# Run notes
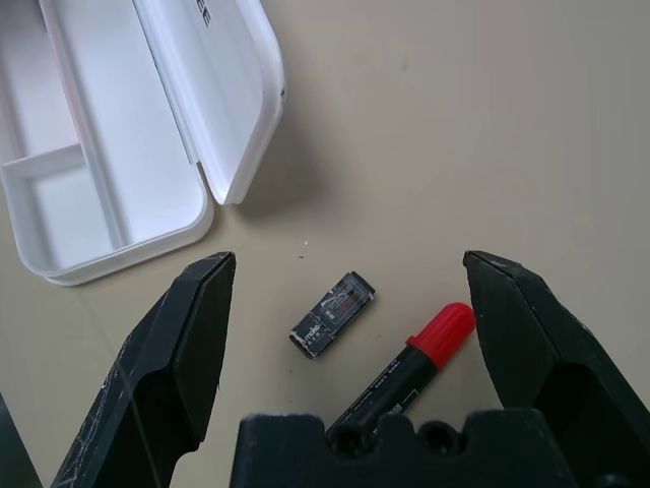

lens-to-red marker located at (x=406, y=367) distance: 18.0 cm
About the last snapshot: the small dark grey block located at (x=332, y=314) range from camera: 18.9 cm
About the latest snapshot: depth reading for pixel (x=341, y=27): 24.3 cm
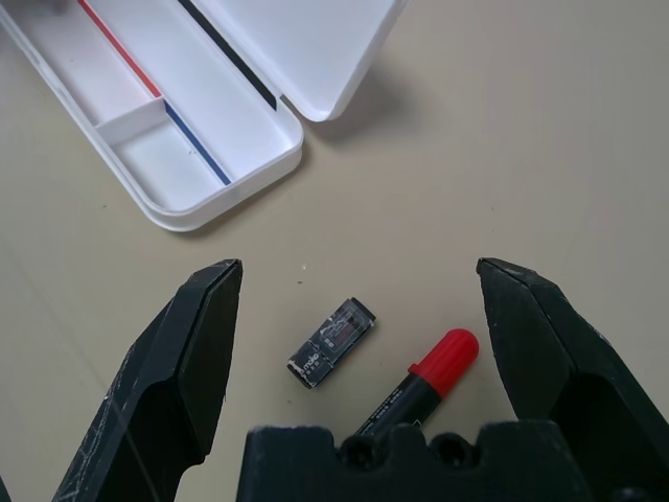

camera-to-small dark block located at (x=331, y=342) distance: 18.8 cm
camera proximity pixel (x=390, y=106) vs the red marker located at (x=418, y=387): the red marker located at (x=418, y=387)
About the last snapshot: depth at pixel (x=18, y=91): 22.3 cm
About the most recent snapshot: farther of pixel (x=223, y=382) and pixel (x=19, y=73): pixel (x=19, y=73)
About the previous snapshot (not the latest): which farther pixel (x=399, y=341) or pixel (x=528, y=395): pixel (x=399, y=341)
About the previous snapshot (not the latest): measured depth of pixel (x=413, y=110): 23.0 cm
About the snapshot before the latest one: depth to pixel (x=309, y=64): 23.4 cm
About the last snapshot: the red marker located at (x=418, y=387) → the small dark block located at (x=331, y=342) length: 4.3 cm
